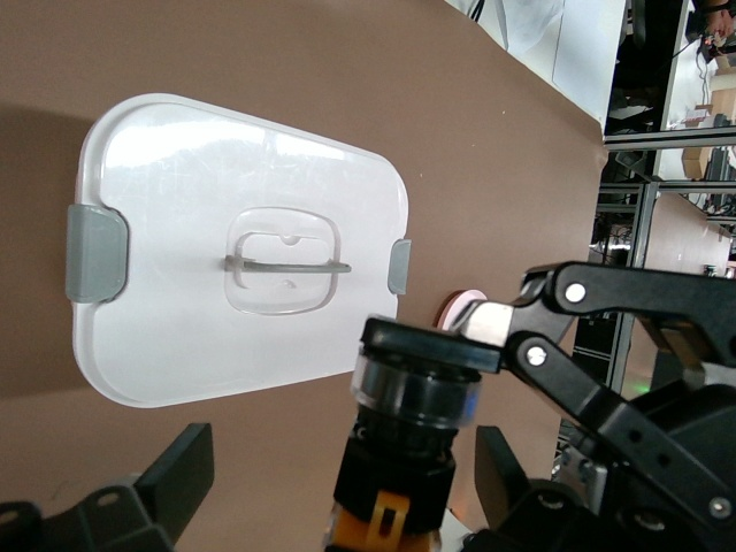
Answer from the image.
Comparing the switch @ column 414, row 437 with the point at column 244, row 475, the object at greater depth is the point at column 244, row 475.
Of the point at column 205, row 28 and the point at column 466, row 452, the one sitting further away is the point at column 466, row 452.
A string stretched from the switch @ column 414, row 437 to the point at column 667, row 314 would measure 12.4 cm.
